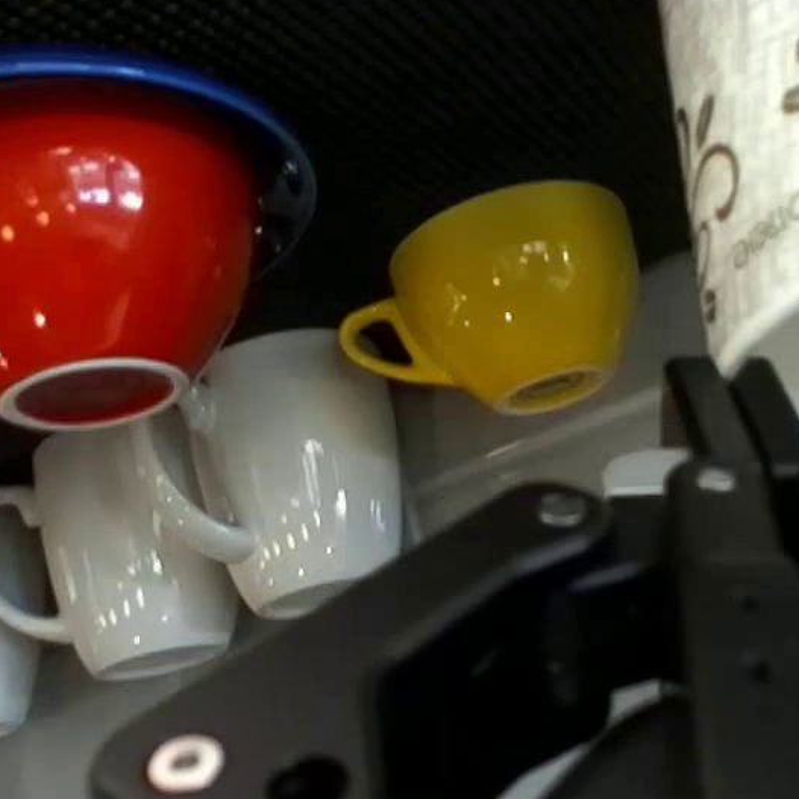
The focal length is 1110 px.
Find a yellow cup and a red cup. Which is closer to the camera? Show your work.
Yellow cup: at (513, 272), depth: about 38.1 cm
Red cup: at (55, 249), depth: about 25.0 cm
Compare the depths: 25.0 < 38.1
Closer to the camera: red cup
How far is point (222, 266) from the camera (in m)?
0.277
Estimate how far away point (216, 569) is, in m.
0.458
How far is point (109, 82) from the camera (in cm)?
25.1
